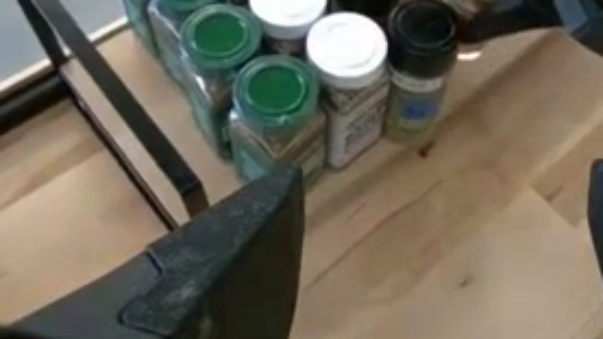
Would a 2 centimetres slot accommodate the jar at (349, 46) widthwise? No
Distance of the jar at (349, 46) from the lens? 39.0 centimetres
